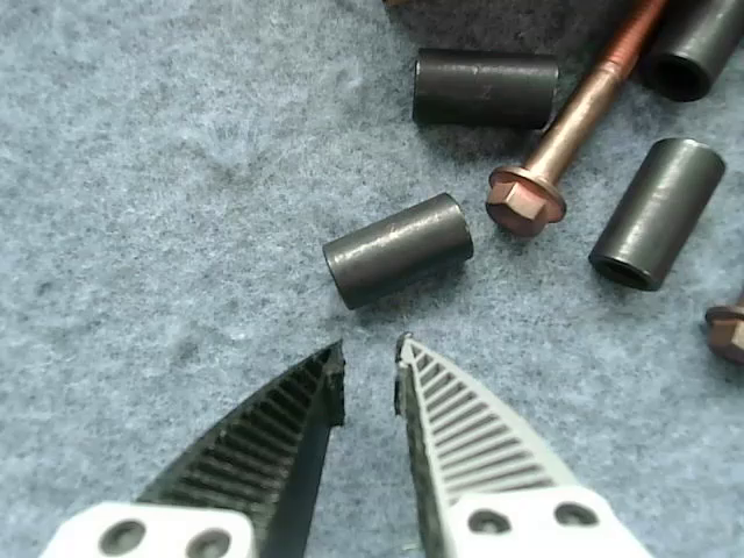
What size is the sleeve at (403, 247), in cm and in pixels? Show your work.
True size ≈ 3.4 cm
Edge pixels: (334, 279), (466, 220)
Size in pixels = √((466 − 334)² + (279 − 220)²) = 145 px
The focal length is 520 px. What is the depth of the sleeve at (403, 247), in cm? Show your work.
Depth = focal length × true size ÷ size in pixels = 520 × 3.4 ÷ 145 = 12.2 cm
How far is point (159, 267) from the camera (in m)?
0.143
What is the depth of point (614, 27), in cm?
14.2
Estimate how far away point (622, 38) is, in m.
0.136
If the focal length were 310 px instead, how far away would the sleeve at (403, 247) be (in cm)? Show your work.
Depth = focal length × true size ÷ size in pixels = 310 × 3.4 ÷ 145 = 7.3 cm
